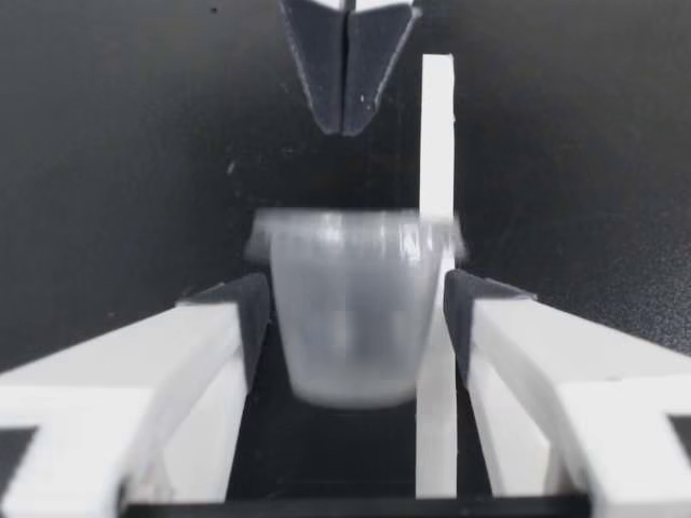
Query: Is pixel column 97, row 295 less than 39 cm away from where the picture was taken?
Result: Yes.
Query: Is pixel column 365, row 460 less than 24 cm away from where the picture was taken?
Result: Yes.
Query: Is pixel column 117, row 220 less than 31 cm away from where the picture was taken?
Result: Yes.
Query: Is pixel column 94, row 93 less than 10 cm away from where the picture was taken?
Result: No.
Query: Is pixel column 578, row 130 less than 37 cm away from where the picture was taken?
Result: Yes.
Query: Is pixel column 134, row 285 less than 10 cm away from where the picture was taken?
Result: No.
